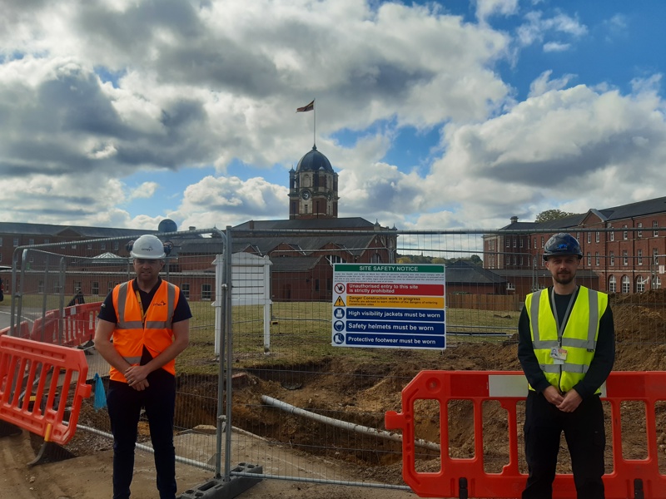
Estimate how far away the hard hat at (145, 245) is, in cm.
307.0
